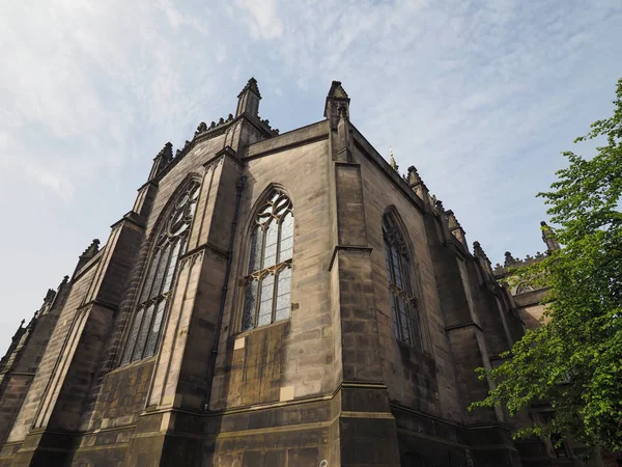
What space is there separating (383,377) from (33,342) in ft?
62.0

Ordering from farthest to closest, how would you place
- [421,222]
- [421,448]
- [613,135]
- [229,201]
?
[421,222], [229,201], [613,135], [421,448]

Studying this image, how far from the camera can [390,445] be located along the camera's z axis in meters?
5.51

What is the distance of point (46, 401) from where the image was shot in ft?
37.1

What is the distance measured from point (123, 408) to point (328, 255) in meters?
7.16

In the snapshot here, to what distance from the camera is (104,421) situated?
404 inches

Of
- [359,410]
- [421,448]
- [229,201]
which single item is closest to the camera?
[359,410]

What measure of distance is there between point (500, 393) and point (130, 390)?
381 inches

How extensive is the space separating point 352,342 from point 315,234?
3.39m

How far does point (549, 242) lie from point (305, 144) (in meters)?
21.1

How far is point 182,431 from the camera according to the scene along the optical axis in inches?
295

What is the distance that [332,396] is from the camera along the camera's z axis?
6707mm

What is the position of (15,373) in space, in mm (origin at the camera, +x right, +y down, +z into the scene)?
(-13515, 6367, 16672)

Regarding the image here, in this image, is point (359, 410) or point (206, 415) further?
point (206, 415)

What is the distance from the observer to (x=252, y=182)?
39.7 ft

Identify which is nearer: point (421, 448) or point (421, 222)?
point (421, 448)

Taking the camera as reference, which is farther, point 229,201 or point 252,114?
point 252,114

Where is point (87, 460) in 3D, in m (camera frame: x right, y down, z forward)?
(-5.95, 6.03, 9.73)

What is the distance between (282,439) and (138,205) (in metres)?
13.6

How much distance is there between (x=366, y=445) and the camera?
17.9 feet

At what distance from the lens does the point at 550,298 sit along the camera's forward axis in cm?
906

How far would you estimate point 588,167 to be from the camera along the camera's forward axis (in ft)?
28.8

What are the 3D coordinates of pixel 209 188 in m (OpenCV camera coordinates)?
(-3.29, -1.47, 11.90)
